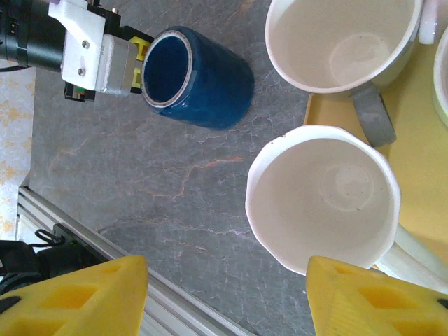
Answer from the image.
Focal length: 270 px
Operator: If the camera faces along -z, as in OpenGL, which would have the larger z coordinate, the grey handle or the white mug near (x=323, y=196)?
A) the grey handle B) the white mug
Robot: A
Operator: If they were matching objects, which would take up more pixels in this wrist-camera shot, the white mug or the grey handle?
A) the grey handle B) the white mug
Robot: A
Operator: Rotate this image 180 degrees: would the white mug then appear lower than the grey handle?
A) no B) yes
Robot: A
